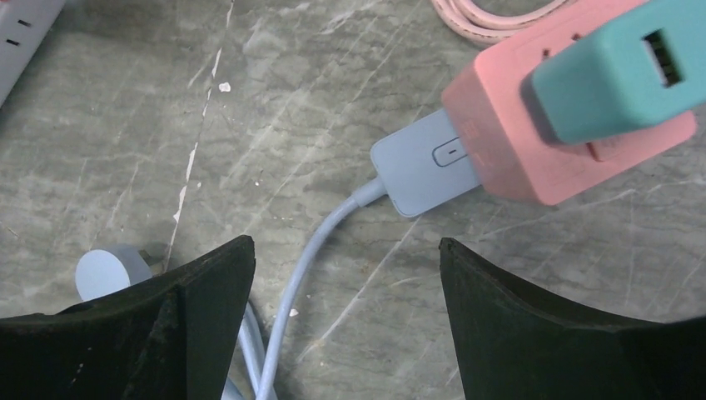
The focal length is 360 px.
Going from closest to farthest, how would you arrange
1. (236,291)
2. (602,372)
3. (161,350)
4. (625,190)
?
(602,372)
(161,350)
(236,291)
(625,190)

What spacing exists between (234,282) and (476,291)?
80 millimetres

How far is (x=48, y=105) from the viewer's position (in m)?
0.223

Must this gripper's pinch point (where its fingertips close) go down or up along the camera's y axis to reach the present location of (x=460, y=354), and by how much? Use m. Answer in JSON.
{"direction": "down", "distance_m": 0.032}

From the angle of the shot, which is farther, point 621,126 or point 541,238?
point 541,238

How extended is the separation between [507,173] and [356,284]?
4.62 inches

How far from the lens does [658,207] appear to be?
0.678 feet

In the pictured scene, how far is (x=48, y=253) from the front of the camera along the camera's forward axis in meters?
0.231

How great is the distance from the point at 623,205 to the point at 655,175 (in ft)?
0.080

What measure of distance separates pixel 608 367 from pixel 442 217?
16.5cm

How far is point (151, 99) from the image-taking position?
0.219 metres

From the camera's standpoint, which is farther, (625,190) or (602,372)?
(625,190)

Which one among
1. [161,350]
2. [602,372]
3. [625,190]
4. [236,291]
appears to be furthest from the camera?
[625,190]

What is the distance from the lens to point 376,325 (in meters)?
0.222

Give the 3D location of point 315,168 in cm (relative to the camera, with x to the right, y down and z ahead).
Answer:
(-2.7, -1.8, 21.7)

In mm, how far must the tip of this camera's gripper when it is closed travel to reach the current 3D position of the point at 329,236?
72

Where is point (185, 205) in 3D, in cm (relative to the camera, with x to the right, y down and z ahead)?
(-10.8, 0.4, 22.3)

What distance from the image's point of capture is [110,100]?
0.221m

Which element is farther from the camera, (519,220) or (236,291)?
(519,220)

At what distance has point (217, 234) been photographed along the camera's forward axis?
22.3 cm

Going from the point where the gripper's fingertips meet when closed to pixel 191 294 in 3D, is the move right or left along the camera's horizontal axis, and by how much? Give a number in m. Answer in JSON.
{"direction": "left", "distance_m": 0.038}

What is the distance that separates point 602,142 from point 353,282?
150 mm

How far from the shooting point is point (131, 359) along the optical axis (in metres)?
0.069

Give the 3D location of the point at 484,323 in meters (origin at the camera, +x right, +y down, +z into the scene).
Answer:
(0.033, 0.033, 0.094)

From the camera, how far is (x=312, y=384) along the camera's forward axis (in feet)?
0.747

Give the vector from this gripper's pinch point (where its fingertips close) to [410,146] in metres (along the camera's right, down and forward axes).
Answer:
(0.032, -0.045, 0.036)

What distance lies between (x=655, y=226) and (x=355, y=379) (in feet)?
0.659
